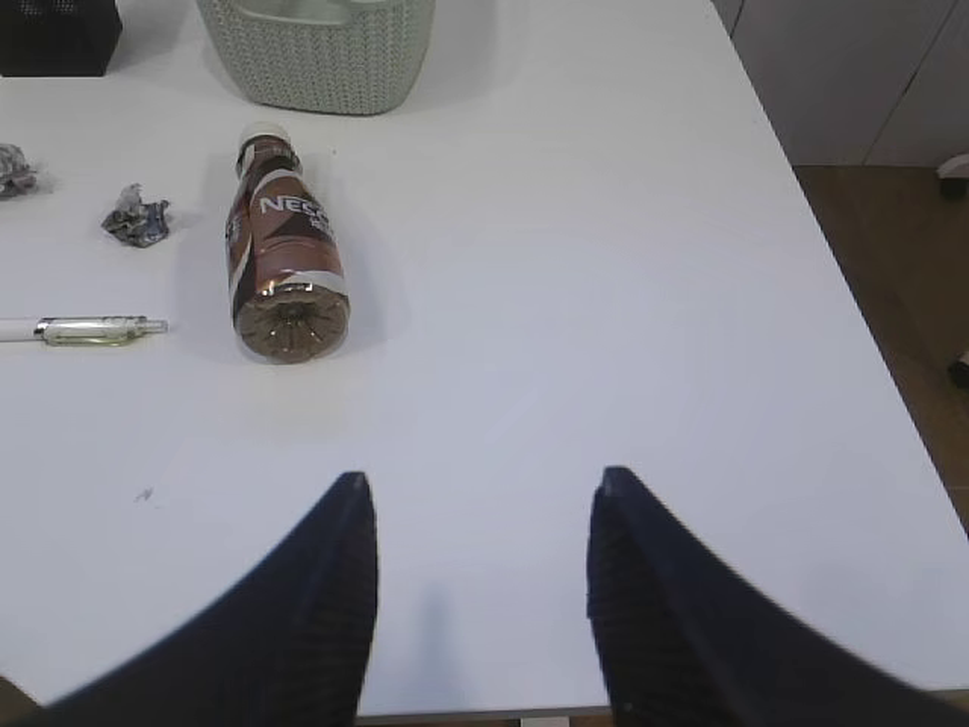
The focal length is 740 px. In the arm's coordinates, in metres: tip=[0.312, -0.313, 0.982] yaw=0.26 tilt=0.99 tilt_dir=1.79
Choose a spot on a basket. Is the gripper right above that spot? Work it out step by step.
Basket: at (327, 56)
Going straight down, the gripper lands at: (439, 682)
Error right in the image ≈ -0.081 m
Error up in the image ≈ 0.370 m
Image right, in the arm's axes = (cos(yaw), sin(yaw)) = (cos(0.26), sin(0.26)) = (0.966, 0.257)
Image up, in the arm's axes = (-sin(yaw), cos(yaw)) = (-0.257, 0.966)
Move = error right · image right + error up · image up = -0.081 · (0.966, 0.257) + 0.370 · (-0.257, 0.966) = (-0.173, 0.337) m
New position = tip + move = (0.312, -0.313) + (-0.173, 0.337) = (0.139, 0.024) m
Length of the move = √((-0.173)² + 0.337²) = 0.379 m
Lined up (within 0.02 m)? 0.379 ≥ 0.02, so no
